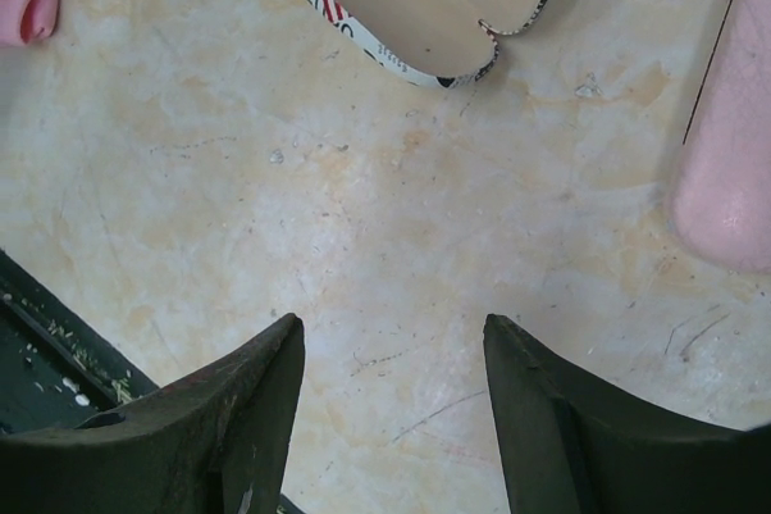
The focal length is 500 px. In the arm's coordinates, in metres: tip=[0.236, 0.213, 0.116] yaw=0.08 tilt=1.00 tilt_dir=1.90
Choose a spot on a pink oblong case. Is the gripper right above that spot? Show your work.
Pink oblong case: pixel (753, 136)
Where the gripper would land: (474, 313)
Gap right in the image: about 0.112 m
Gap up in the image: about 0.065 m
Image right, in the arm's axes = (cos(yaw), sin(yaw)) = (cos(0.08), sin(0.08)) = (0.997, 0.080)
Image up, in the arm's axes = (-sin(yaw), cos(yaw)) = (-0.080, 0.997)
Move = gap right * image right + gap up * image up = 0.112 * (0.997, 0.080) + 0.065 * (-0.080, 0.997) = (0.106, 0.074) m
Target = tip + move = (0.236, 0.213) + (0.106, 0.074) = (0.342, 0.287) m
Distance to move = sqrt(0.106^2 + 0.074^2) = 0.129 m
Lined up (within 0.02 m)? 0.129 >= 0.02, so no
